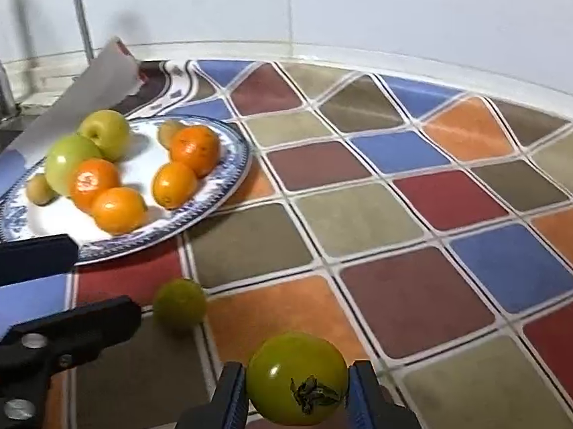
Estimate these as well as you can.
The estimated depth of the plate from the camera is 27.4 cm.
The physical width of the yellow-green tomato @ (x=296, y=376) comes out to 2.8 cm.
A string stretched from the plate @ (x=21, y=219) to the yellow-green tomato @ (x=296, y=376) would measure 28.2 cm.
